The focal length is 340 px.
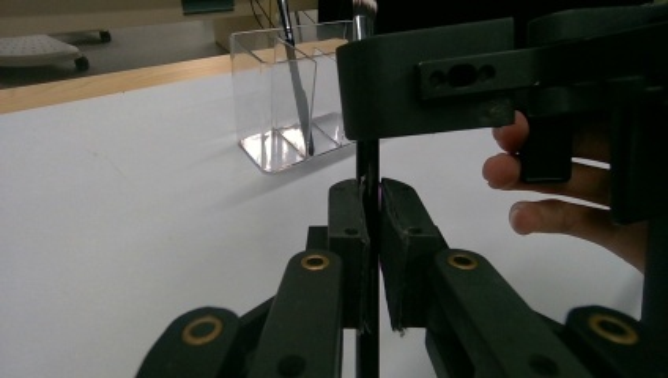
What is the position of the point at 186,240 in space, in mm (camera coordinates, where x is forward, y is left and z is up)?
(239, 104, -36)

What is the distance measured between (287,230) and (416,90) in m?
0.204

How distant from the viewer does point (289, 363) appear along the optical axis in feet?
0.154

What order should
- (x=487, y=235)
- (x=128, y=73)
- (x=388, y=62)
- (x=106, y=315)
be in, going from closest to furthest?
1. (x=388, y=62)
2. (x=106, y=315)
3. (x=487, y=235)
4. (x=128, y=73)

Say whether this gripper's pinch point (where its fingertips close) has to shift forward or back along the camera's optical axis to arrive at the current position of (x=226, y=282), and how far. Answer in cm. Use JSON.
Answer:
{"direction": "forward", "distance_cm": 10.6}

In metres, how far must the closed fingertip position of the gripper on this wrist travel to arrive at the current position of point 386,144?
0.258

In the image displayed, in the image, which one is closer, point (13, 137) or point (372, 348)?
point (372, 348)

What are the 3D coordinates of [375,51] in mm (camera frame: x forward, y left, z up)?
(66, -8, 27)

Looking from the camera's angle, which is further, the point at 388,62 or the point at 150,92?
the point at 150,92

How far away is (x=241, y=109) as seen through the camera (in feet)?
0.959

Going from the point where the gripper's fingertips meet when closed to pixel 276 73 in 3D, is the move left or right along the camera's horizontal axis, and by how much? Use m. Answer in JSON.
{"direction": "left", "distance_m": 0.050}

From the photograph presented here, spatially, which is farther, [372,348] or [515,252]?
[515,252]

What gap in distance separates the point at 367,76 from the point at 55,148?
0.331 meters

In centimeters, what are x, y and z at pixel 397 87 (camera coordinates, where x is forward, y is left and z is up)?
(6.8, -1.3, 2.0)

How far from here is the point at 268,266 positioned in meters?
0.232

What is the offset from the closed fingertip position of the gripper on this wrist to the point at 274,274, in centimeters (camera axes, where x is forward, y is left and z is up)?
(11.6, 5.0, -5.0)

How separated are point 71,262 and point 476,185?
328mm

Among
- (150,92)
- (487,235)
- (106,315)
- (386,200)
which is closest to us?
(386,200)

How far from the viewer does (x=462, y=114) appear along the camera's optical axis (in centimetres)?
7.2

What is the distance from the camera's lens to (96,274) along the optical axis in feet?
0.695

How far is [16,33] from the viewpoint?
3.532ft

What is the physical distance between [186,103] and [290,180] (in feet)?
0.535

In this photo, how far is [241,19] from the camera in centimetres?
164.8

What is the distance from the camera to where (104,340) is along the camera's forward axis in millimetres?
185

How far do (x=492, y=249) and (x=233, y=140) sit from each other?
249 mm

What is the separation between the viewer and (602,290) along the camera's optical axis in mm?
255

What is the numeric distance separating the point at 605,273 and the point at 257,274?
10.55 inches
